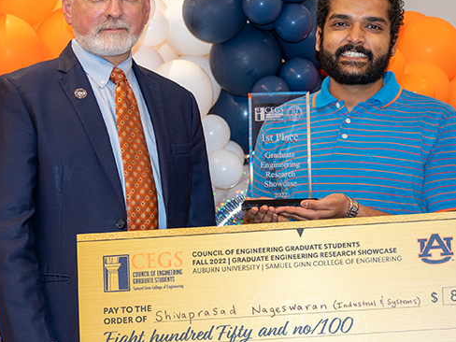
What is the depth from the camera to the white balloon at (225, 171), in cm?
293.0
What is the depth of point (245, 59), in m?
2.91
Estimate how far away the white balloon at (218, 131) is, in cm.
297.1
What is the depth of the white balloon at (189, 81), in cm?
296.3
